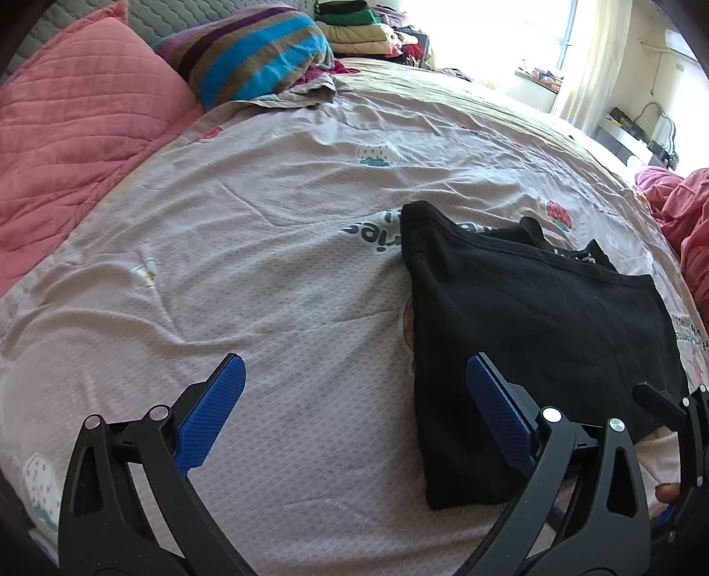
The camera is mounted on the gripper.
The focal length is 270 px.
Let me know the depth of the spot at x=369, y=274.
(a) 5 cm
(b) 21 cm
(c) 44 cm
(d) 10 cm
b
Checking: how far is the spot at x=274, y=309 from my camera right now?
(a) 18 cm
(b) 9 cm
a
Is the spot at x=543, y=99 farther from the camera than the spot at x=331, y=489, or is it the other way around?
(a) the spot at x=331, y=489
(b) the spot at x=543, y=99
b
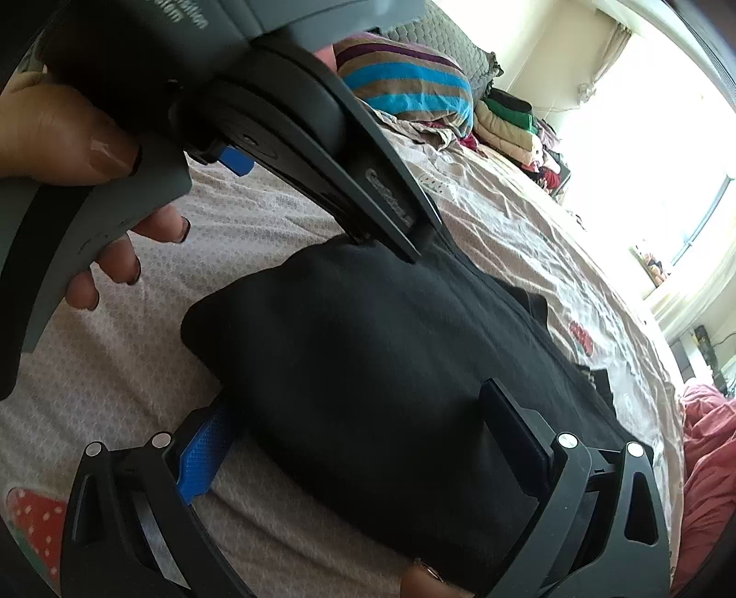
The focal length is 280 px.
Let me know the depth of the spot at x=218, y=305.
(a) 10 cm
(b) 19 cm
a
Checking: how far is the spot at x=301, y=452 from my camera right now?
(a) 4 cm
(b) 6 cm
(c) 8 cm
c
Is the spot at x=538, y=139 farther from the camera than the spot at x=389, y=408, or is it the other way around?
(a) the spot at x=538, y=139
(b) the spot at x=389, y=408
a
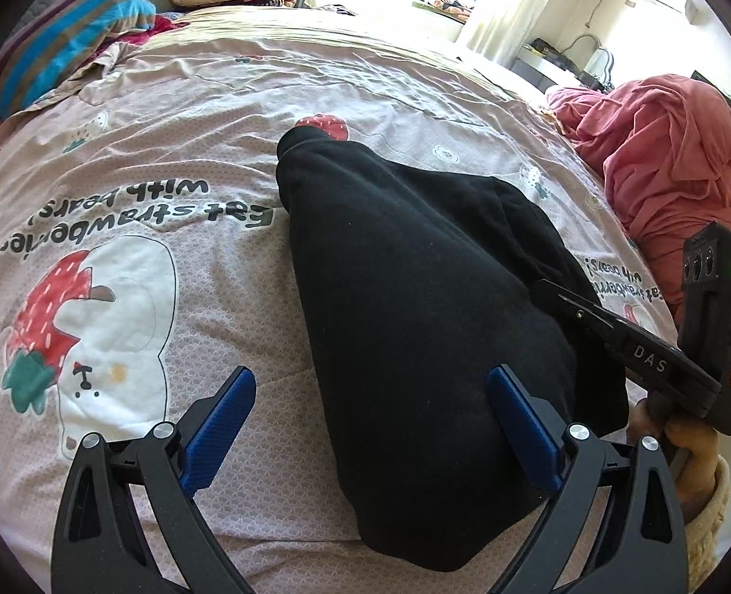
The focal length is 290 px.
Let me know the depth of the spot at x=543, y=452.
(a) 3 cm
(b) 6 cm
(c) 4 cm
b
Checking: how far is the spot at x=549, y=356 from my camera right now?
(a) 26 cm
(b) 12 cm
b
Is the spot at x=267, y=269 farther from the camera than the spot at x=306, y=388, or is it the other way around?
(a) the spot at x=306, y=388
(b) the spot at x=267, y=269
b
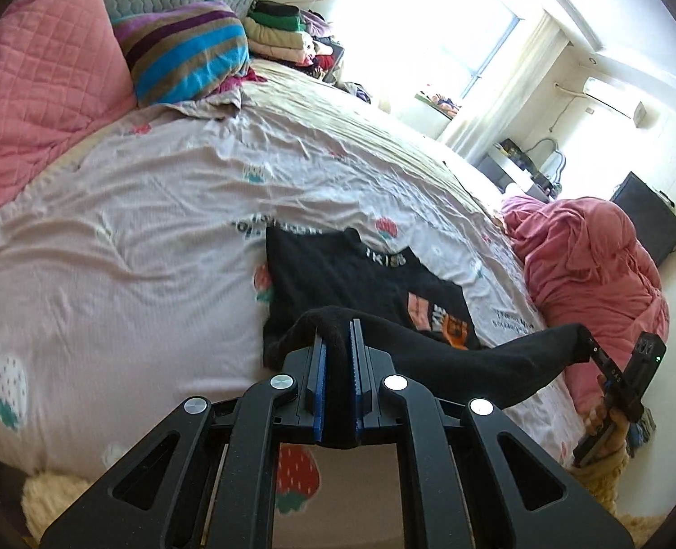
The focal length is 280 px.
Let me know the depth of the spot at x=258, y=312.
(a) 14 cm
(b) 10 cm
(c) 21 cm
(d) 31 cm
d
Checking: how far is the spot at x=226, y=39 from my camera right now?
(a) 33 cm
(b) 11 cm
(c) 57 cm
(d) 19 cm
c
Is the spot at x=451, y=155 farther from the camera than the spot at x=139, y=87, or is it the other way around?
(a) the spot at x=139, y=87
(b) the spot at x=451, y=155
b
